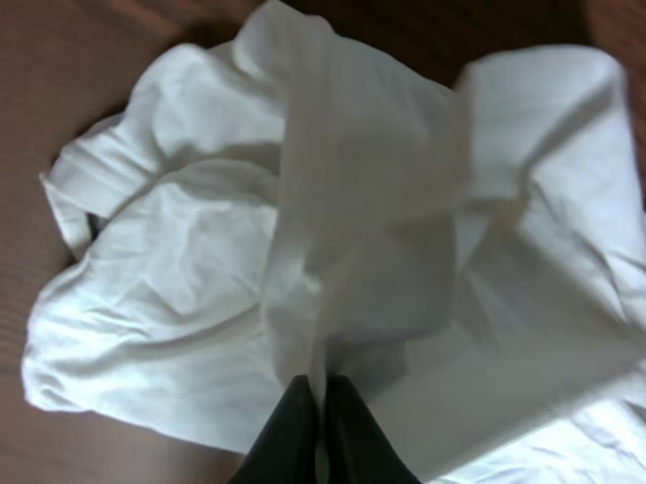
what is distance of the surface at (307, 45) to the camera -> Around 6.9 inches.
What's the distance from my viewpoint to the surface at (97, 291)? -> The camera is 7.3 inches from the surface at (97, 291).
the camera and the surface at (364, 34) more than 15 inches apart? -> No
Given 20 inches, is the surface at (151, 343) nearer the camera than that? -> Yes
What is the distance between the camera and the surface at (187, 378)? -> Close to 8.5 inches.
